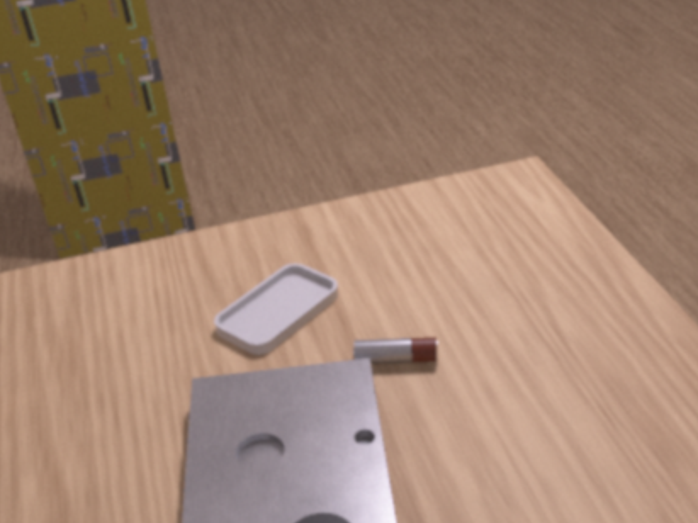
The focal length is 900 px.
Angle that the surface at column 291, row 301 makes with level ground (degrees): 0
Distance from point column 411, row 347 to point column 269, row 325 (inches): 5.5
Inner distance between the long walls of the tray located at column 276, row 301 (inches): 2.3
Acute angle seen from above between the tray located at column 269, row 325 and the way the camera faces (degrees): 43
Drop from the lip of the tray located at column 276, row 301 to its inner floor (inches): 0.3
